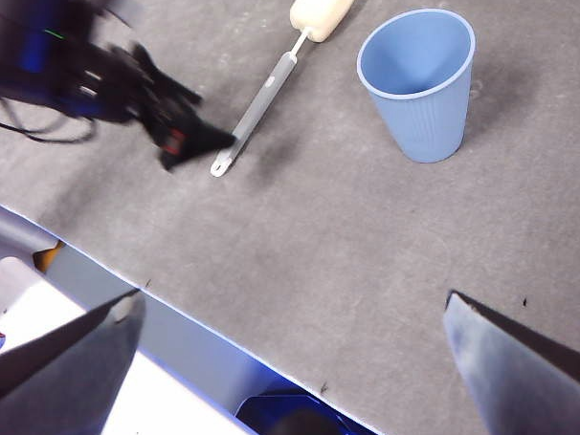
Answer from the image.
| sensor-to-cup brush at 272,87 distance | 49cm |
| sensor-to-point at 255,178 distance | 46cm |
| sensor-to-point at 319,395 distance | 34cm |
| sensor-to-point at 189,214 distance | 48cm |
